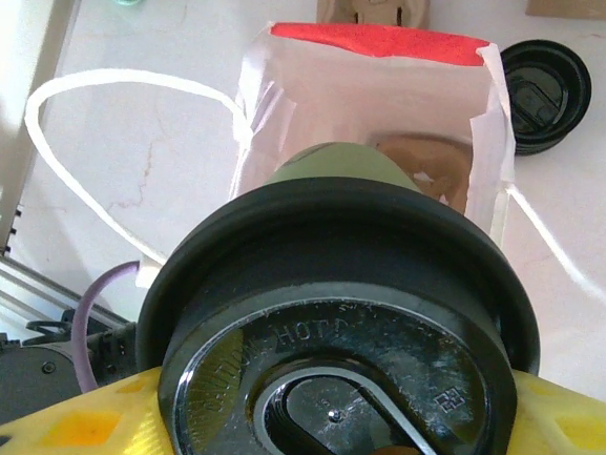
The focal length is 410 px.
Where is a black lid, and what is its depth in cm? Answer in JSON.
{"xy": [548, 80], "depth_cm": 36.0}
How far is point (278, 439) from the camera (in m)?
0.081
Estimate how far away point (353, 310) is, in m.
0.072
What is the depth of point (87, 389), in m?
0.225
